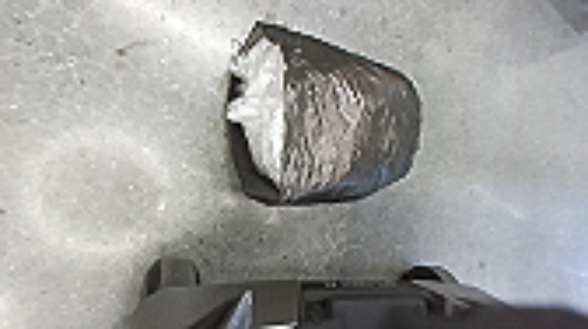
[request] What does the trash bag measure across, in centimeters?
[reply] 33.2cm
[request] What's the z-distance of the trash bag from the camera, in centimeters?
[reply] 47.9cm
